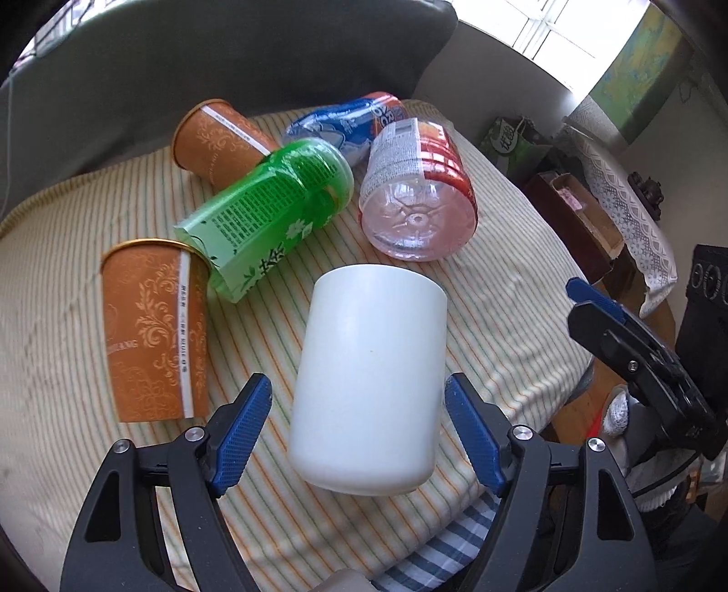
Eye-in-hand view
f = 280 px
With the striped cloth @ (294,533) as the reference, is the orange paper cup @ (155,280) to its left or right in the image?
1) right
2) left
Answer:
2) left
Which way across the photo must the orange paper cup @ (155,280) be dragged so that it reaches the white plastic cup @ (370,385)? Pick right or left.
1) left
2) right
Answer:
2) right
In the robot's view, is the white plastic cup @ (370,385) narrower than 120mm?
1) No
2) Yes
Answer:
2) Yes
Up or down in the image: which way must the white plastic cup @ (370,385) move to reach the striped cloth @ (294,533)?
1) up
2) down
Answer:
2) down
